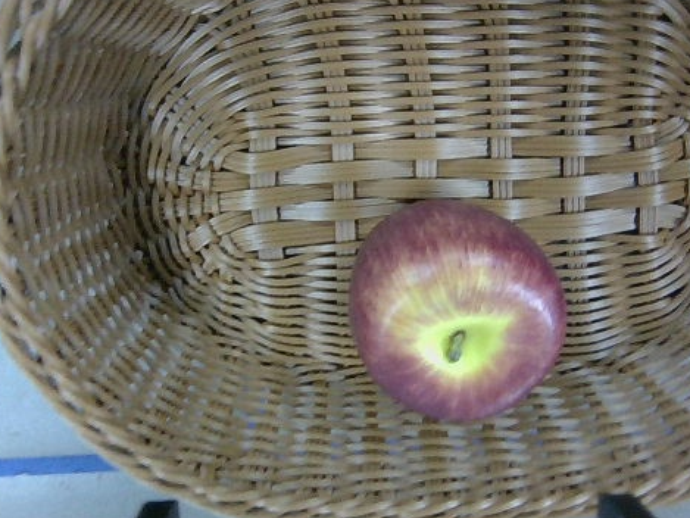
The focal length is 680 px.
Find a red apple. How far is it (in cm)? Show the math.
Position in the image: (456, 296)
Endpoints: (458, 202), (458, 420)
Size in pixels = 420 - 202 = 218 px
True size ≈ 8.0 cm
Depth = focal length · true size / size in pixels = 680 · 8.0 / 218 = 25.0 cm
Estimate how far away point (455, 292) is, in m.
0.234
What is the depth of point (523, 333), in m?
0.237
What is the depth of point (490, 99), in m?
0.277
